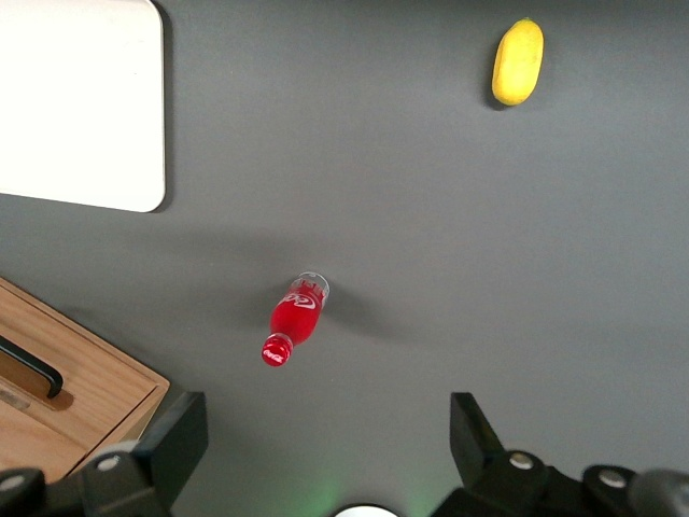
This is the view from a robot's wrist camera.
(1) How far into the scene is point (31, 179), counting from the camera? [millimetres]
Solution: 581
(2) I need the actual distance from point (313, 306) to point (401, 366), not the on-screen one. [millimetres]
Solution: 199
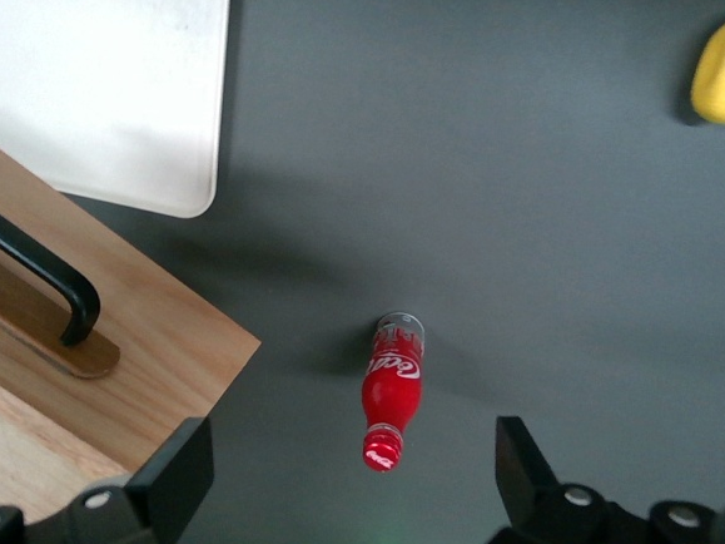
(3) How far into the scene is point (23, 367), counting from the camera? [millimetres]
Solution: 224
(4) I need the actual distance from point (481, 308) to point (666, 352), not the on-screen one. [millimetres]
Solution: 200
